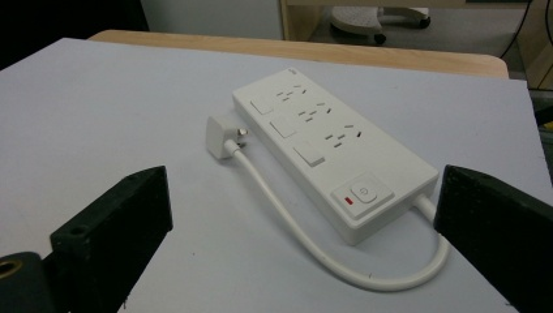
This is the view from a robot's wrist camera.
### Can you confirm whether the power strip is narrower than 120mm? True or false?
true

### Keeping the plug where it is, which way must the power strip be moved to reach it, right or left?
left

